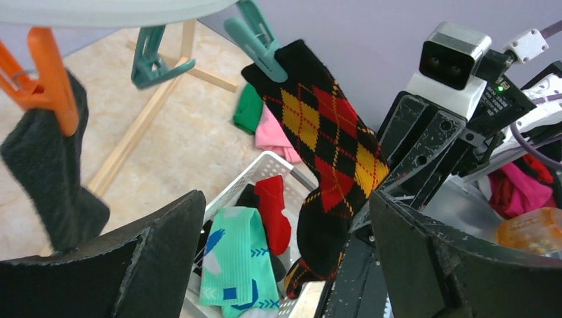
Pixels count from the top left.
1. To get my fingers lined up with the argyle sock at [325, 152], which way and how far do I move sideways in centimetres? Use signs: + is right.
3.1
2. In the direction the gripper is pointing, how far off is the teal clip at [255, 43] in centimetres?
8.3
3. What left-right shift would put the TCP in line with the teal clip at [255, 43] in centimetres? Positive means right.
-1.8
